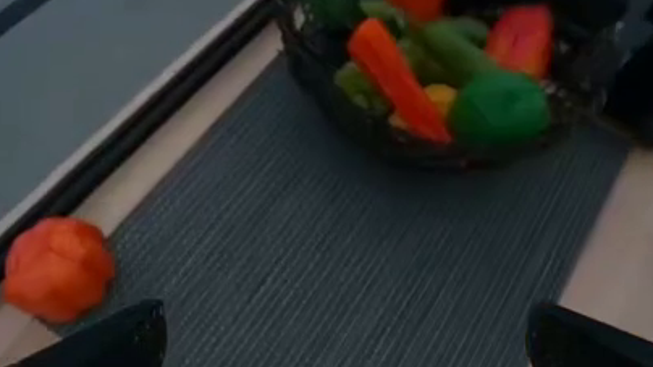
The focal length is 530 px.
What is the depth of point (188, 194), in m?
0.467
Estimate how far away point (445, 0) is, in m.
0.305
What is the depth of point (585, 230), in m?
0.503
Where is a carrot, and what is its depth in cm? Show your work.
Position in the image: (375, 54)
Edge pixels: (358, 30), (447, 141)
Apparent span = sqrt((447 - 358)^2 + (141 - 30)^2) = 142 px
True span ≈ 11.8 cm
Distance from the camera = focal length * true span / apparent span = 530 * 11.8 / 142 = 44.0 cm
